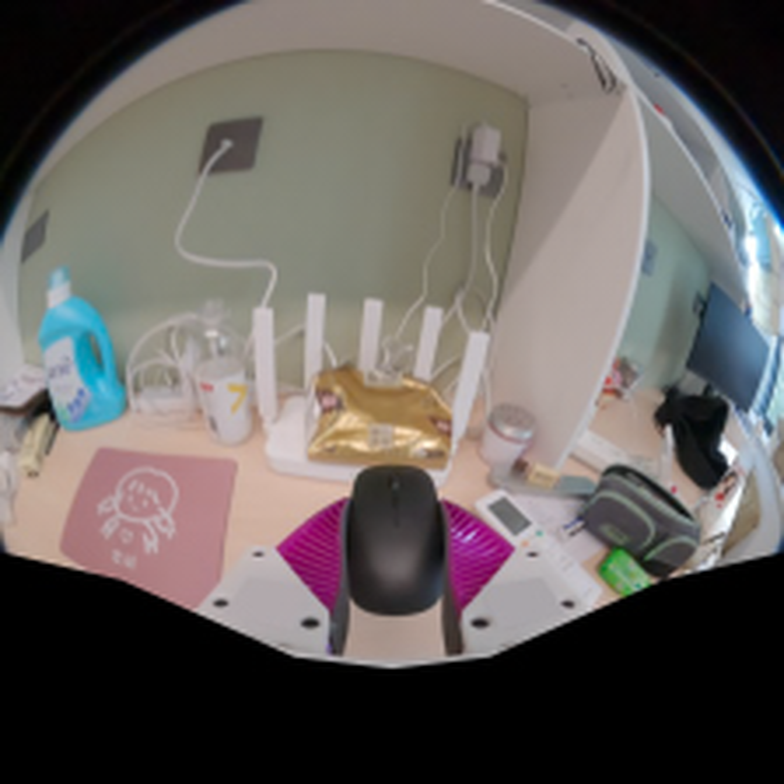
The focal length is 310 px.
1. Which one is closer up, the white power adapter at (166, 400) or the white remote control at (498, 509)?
white remote control
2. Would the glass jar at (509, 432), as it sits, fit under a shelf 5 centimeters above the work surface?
No
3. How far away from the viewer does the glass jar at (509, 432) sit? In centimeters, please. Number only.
37.4
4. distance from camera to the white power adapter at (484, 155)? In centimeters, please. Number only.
32.8
